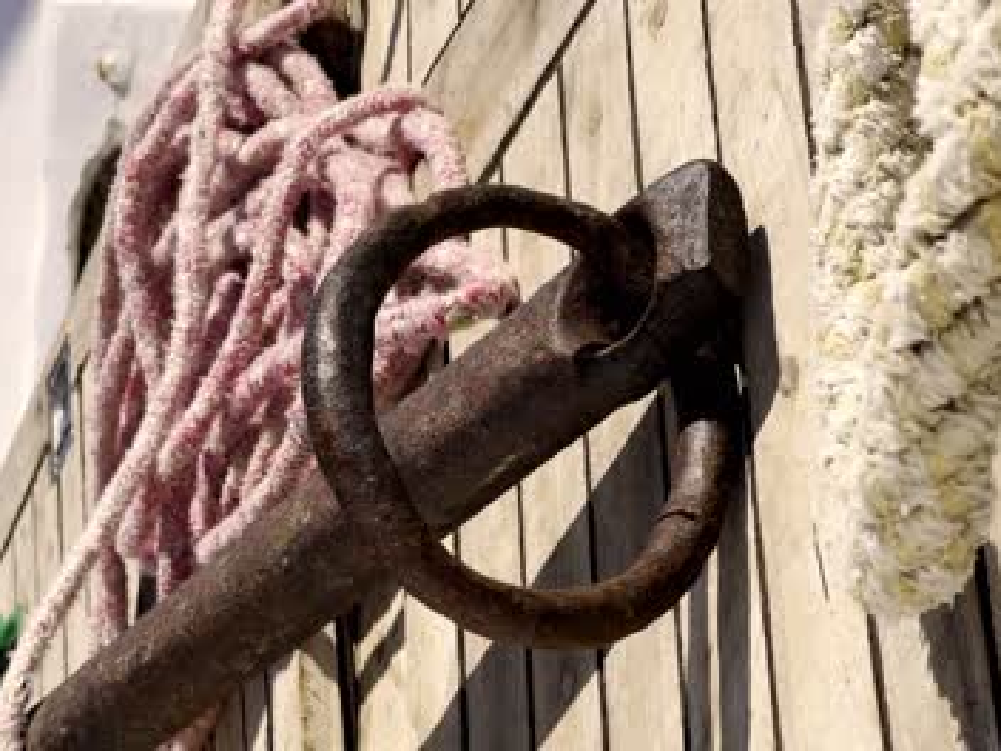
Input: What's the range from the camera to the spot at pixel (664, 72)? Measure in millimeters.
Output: 1315 millimeters
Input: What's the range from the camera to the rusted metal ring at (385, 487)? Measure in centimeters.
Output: 116.5 centimeters
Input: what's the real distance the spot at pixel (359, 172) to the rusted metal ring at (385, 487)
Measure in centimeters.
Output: 41.3 centimeters
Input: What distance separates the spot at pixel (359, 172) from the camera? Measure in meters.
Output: 1.559 meters
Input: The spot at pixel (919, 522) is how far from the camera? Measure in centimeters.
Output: 97.9 centimeters
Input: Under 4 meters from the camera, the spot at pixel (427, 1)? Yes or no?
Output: Yes
